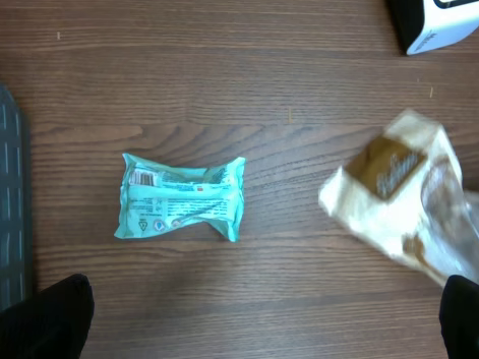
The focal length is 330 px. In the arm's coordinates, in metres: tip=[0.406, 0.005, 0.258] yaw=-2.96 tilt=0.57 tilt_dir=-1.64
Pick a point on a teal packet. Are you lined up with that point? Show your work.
Teal packet: at (173, 197)
Spot straight below the gripper: (222, 233)
Gap right in the picture ≈ -0.049 m
Gap up in the picture ≈ 0.034 m
Picture right, in the arm's axes = (cos(yaw), sin(yaw)) = (cos(-2.96), sin(-2.96)) = (-0.984, -0.181)
Picture up, in the arm's axes = (-sin(yaw), cos(yaw)) = (0.181, -0.984)
Move = gap right × picture right + gap up × picture up = -0.049 × (-0.984, -0.181) + 0.034 × (0.181, -0.984) = (0.054, -0.025) m
Target = tip + move = (0.406, 0.005) + (0.054, -0.025) = (0.460, -0.020) m
Length of the move = √(0.054² + (-0.025)²) = 0.060 m
Lined up (within 0.02 m)? 0.060 ≥ 0.02, so no
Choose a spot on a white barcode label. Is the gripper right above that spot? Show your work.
White barcode label: at (141, 177)
Spot straight below the gripper: (222, 233)
Gap right in the picture ≈ -0.080 m
Gap up in the picture ≈ 0.054 m
Picture right, in the arm's axes = (cos(yaw), sin(yaw)) = (cos(-2.96), sin(-2.96)) = (-0.984, -0.181)
Picture up, in the arm's axes = (-sin(yaw), cos(yaw)) = (0.181, -0.984)
Move = gap right × picture right + gap up × picture up = -0.080 × (-0.984, -0.181) + 0.054 × (0.181, -0.984) = (0.088, -0.039) m
Target = tip + move = (0.406, 0.005) + (0.088, -0.039) = (0.494, -0.034) m
Length of the move = √(0.088² + (-0.039)²) = 0.096 m
Lined up (within 0.02 m)? 0.096 ≥ 0.02, so no
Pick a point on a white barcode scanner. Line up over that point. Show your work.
White barcode scanner: at (437, 17)
Spot straight below the gripper: (222, 233)
Gap right in the picture ≈ 0.220 m
Gap up in the picture ≈ 0.228 m
Picture right, in the arm's axes = (cos(yaw), sin(yaw)) = (cos(-2.96), sin(-2.96)) = (-0.984, -0.181)
Picture up, in the arm's axes = (-sin(yaw), cos(yaw)) = (0.181, -0.984)
Move = gap right × picture right + gap up × picture up = 0.220 × (-0.984, -0.181) + 0.228 × (0.181, -0.984) = (-0.175, -0.264) m
Target = tip + move = (0.406, 0.005) + (-0.175, -0.264) = (0.231, -0.259) m
Length of the move = √((-0.175)² + (-0.264)²) = 0.317 m
Lined up before the move (within 0.02 m)? 0.317 ≥ 0.02, so no
